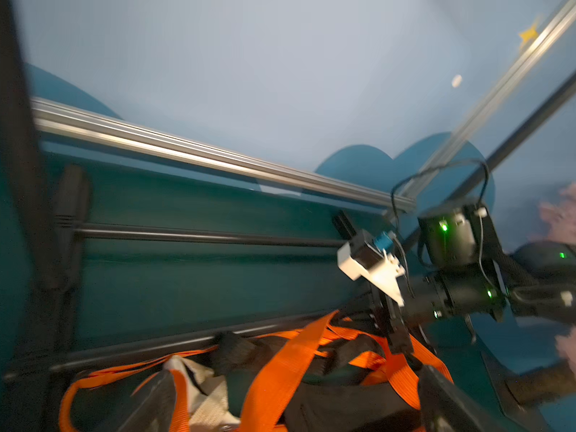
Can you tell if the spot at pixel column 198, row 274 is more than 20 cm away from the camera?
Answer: Yep.
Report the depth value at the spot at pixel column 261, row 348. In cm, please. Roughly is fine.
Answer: I'd estimate 27 cm.
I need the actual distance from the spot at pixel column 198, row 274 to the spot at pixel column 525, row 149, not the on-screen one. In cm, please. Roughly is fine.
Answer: It's about 84 cm.
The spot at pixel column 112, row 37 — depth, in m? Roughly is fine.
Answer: Estimated at 0.34 m.
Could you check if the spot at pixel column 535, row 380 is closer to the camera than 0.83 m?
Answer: Yep.
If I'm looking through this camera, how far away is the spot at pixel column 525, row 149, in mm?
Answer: Roughly 624 mm.
